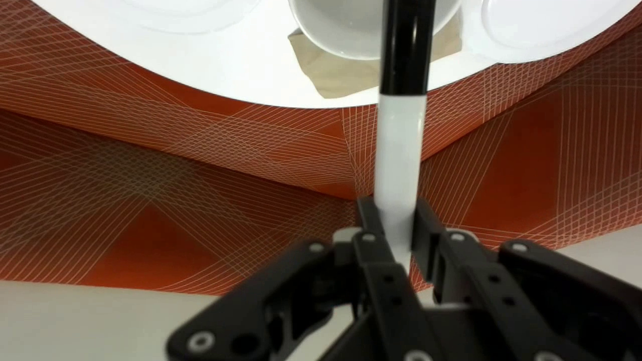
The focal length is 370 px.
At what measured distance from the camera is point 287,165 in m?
1.078

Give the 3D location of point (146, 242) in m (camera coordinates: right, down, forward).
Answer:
(-0.422, 0.144, 0.873)

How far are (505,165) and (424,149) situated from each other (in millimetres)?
225

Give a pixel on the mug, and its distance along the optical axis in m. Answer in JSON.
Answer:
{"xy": [341, 35], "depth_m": 0.276}

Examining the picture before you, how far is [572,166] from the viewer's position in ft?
2.659

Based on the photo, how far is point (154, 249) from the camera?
34.60 inches

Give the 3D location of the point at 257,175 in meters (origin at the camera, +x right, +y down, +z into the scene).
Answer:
(-0.200, -0.021, 1.105)

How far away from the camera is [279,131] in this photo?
3.065 ft

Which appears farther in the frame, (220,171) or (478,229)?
(220,171)

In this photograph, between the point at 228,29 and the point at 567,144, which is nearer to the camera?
the point at 228,29

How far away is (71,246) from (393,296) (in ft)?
2.942

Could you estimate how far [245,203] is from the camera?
1.062m

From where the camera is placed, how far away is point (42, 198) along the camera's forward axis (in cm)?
78.0

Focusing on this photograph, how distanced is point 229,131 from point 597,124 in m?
0.829

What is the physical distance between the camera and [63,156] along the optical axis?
826 millimetres

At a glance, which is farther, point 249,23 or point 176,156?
point 176,156

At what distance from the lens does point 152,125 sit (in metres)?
0.870

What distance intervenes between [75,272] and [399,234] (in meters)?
0.885
